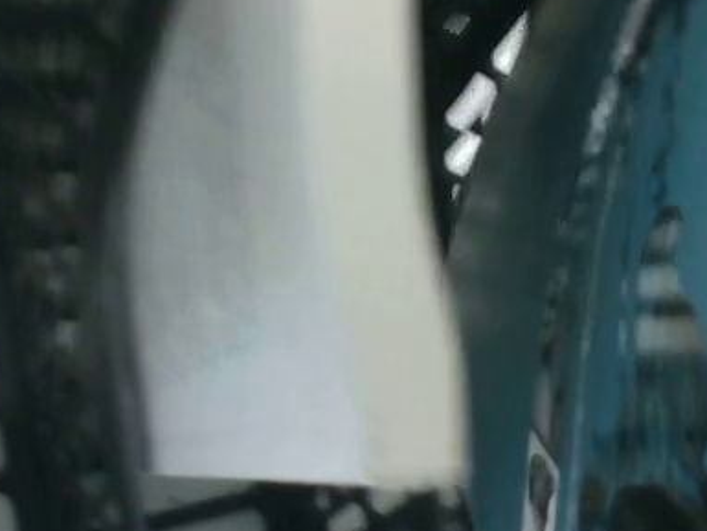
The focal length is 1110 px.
<question>Estimate depth: the spot at (x=347, y=21).
A. 0.091 metres
B. 0.057 metres
C. 0.231 metres
D. 0.145 metres</question>
<answer>D</answer>
<question>How far is the spot at (x=698, y=447) from me, looking through this camera?
A. 0.059 metres
B. 0.106 metres</question>
<answer>B</answer>
<question>What depth does the camera see the spot at (x=377, y=90) at?
A. 0.094 metres
B. 0.144 metres</question>
<answer>B</answer>
<question>Find the depth of the spot at (x=366, y=46).
A. 0.045 metres
B. 0.145 metres
C. 0.025 metres
D. 0.081 metres</question>
<answer>B</answer>
<question>Let me know the depth of the spot at (x=327, y=112).
A. 0.035 metres
B. 0.090 metres
C. 0.057 metres
D. 0.143 metres</question>
<answer>D</answer>
<question>How far is the spot at (x=381, y=100) from where the picture was taken?
A. 0.144 metres
B. 0.078 metres
C. 0.265 metres</question>
<answer>A</answer>
<question>From where this photo was taken, how far away is the spot at (x=667, y=519)?
A. 0.100 metres
B. 0.369 metres
C. 0.052 metres
D. 0.192 metres</question>
<answer>A</answer>
